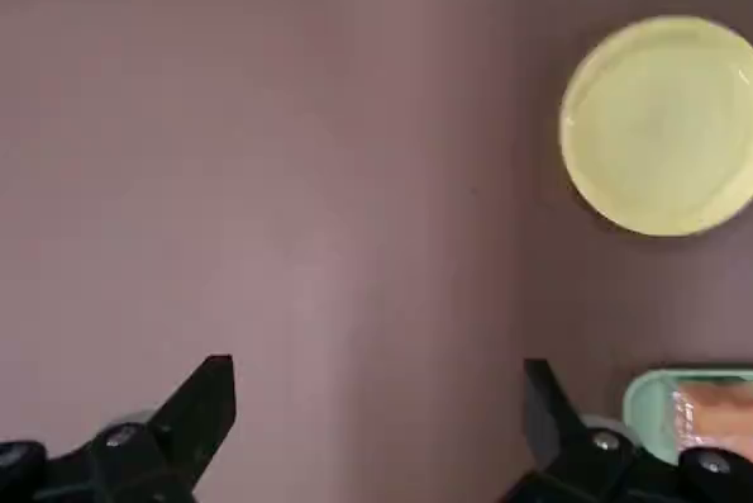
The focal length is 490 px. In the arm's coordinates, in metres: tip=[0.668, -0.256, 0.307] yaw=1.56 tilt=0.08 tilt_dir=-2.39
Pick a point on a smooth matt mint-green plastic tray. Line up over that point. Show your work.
Smooth matt mint-green plastic tray: at (648, 398)
Going straight down, the gripper lands at: (421, 235)
Error right in the picture ≈ 0.214 m
Error up in the picture ≈ -0.154 m
Picture right, in the arm's axes = (cos(yaw), sin(yaw)) = (cos(1.56), sin(1.56)) = (0.011, 1.000)
Picture up, in the arm's axes = (-sin(yaw), cos(yaw)) = (-1.000, 0.011)
Move = error right · picture right + error up · picture up = 0.214 · (0.011, 1.000) + (-0.154) · (-1.000, 0.011) = (0.156, 0.212) m
New position = tip + move = (0.668, -0.256) + (0.156, 0.212) = (0.824, -0.044) m
Distance to move = √(0.156² + 0.212²) = 0.263 m
Lined up before the move (within 0.02 m)? 0.263 ≥ 0.02, so no
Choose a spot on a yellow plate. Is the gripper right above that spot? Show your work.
Yellow plate: at (673, 115)
Going straight down, the gripper lands at: (421, 235)
Error right in the picture ≈ 0.226 m
Error up in the picture ≈ 0.107 m
Picture right, in the arm's axes = (cos(yaw), sin(yaw)) = (cos(1.56), sin(1.56)) = (0.011, 1.000)
Picture up, in the arm's axes = (-sin(yaw), cos(yaw)) = (-1.000, 0.011)
Move = error right · picture right + error up · picture up = 0.226 · (0.011, 1.000) + 0.107 · (-1.000, 0.011) = (-0.105, 0.227) m
New position = tip + move = (0.668, -0.256) + (-0.105, 0.227) = (0.563, -0.029) m
Distance to move = √((-0.105)² + 0.227²) = 0.250 m
Lined up (within 0.02 m)? 0.250 ≥ 0.02, so no
